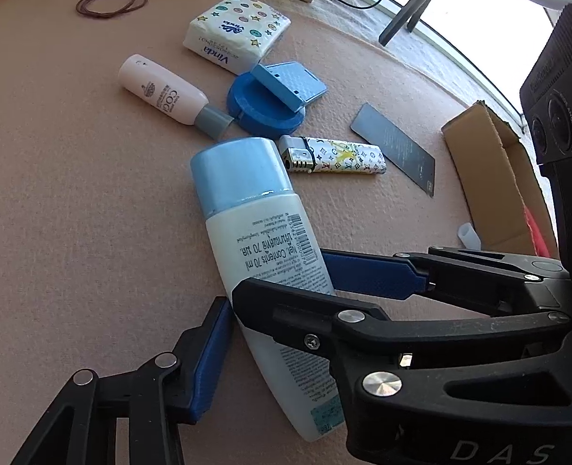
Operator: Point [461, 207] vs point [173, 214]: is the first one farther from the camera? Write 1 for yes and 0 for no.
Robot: 1
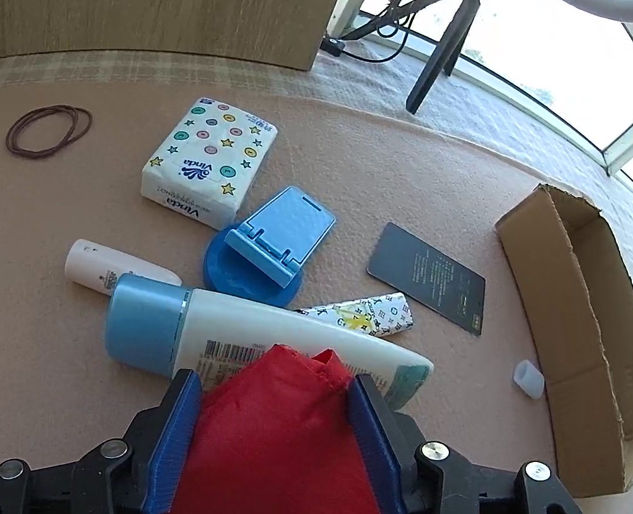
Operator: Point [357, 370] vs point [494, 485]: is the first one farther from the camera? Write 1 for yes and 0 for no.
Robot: 1
